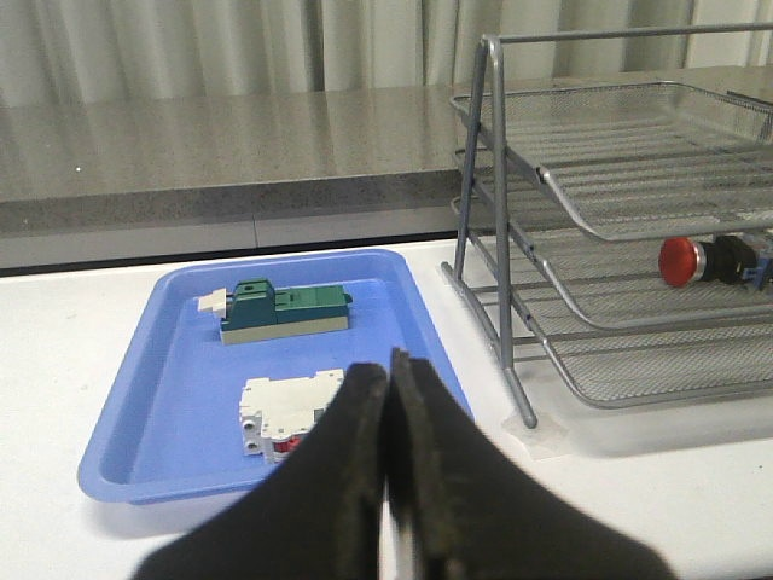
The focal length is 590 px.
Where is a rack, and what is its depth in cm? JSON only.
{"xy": [581, 175], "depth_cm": 48.1}
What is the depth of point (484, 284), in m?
0.632
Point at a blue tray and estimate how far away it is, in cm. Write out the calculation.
Location: (164, 441)
Edges: (99, 418), (423, 305)
Apparent span = √((423 − 99)² + (418 − 305)²) = 343 px
True span ≈ 28.1 cm
Depth = focal length × true span / apparent span = 590 × 28.1 / 343 = 48.3 cm
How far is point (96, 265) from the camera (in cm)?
72.4
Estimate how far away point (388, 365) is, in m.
0.520
